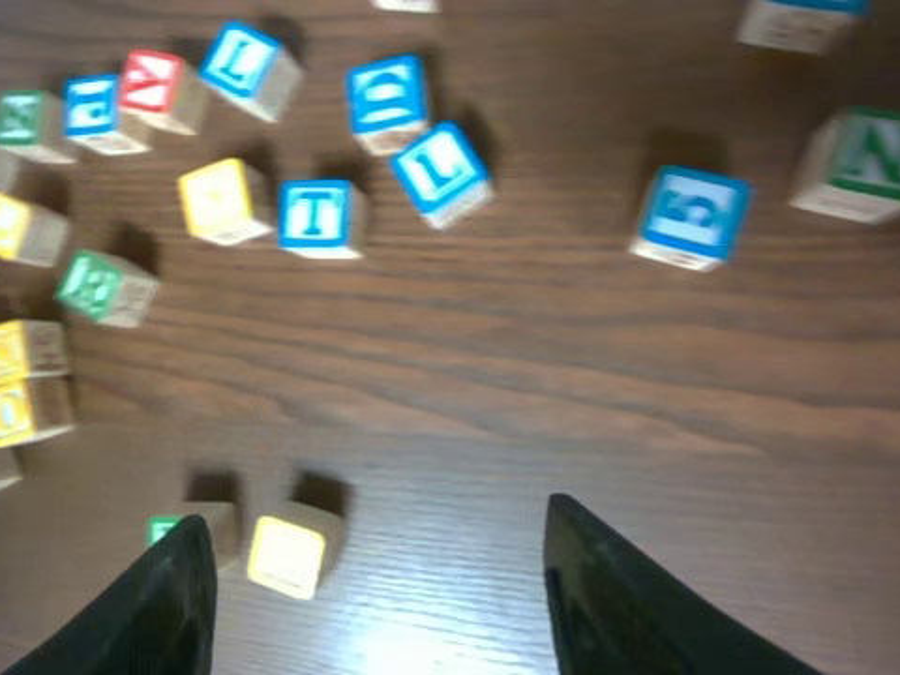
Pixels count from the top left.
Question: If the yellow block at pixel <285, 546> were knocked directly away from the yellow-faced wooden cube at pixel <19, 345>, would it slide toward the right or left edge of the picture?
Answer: right

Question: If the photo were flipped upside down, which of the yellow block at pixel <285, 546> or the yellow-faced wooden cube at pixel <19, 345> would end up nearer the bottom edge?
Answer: the yellow-faced wooden cube

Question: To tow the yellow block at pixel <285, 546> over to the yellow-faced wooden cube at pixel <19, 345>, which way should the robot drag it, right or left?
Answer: left

